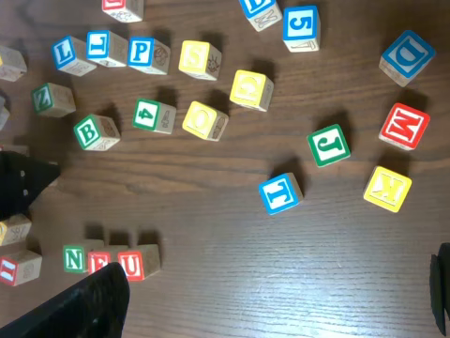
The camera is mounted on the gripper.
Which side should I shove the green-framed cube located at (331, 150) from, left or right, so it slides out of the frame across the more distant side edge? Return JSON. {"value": "right"}
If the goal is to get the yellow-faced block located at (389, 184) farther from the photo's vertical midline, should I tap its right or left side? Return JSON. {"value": "left"}
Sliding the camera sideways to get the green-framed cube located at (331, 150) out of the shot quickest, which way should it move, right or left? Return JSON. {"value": "left"}
